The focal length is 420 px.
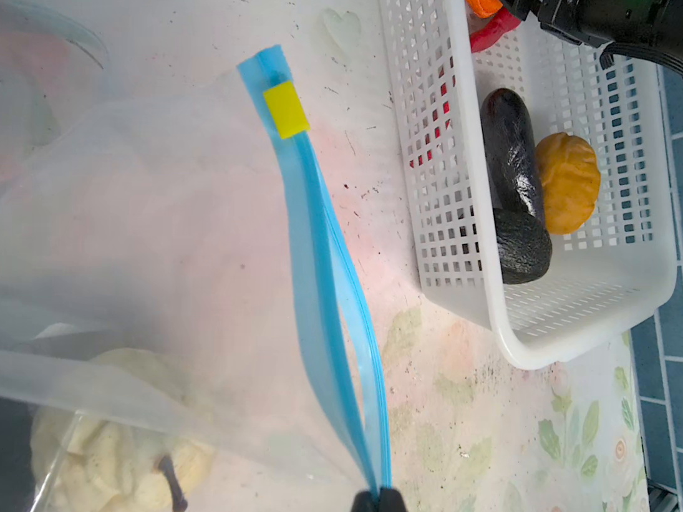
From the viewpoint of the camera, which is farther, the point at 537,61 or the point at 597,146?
the point at 537,61

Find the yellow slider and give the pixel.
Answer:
[285, 111]

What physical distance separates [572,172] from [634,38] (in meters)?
0.108

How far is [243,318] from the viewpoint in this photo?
0.264 meters

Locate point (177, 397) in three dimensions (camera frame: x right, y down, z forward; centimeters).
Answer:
(-9.0, 7.4, 24.2)

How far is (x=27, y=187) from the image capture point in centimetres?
21.5

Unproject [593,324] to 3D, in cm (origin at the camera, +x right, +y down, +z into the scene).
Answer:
(17.6, 4.5, 27.6)

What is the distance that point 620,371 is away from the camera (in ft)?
1.653

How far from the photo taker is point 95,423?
0.221m

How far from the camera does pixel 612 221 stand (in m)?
0.371

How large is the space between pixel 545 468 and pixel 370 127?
1.181 feet

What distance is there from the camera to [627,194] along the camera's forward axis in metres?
0.365

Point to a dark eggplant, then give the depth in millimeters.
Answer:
(508, 149), 331 millimeters

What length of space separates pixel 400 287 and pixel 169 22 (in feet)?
0.726

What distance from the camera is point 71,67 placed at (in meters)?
0.229

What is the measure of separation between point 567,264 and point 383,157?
0.216 m

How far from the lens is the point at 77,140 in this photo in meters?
0.227

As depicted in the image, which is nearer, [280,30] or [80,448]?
[80,448]
